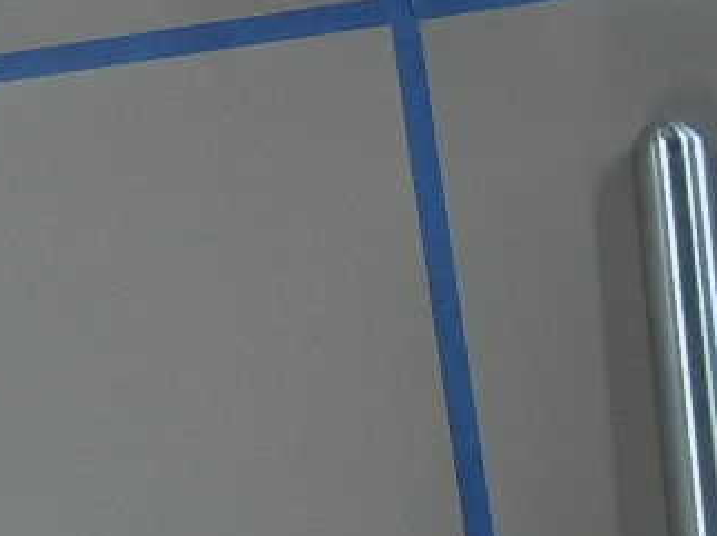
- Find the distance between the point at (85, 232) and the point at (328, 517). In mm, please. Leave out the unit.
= 130
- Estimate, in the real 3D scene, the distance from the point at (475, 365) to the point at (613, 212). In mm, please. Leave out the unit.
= 71
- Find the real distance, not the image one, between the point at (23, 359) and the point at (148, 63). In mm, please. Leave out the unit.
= 112
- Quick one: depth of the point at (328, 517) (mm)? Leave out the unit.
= 358
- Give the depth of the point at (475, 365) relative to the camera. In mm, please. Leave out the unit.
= 359
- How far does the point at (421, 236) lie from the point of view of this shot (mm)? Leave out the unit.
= 359
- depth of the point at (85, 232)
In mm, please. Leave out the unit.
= 358
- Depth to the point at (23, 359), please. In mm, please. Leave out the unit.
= 357
